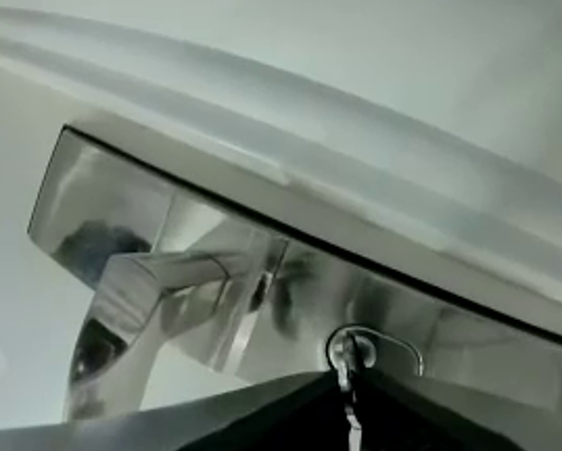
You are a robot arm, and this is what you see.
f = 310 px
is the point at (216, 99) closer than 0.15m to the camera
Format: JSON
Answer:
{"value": true}
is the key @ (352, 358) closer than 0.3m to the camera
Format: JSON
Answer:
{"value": true}
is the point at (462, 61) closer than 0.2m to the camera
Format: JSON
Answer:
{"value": true}
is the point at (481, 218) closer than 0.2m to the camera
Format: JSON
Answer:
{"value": true}
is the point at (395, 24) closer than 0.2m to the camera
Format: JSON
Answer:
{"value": true}
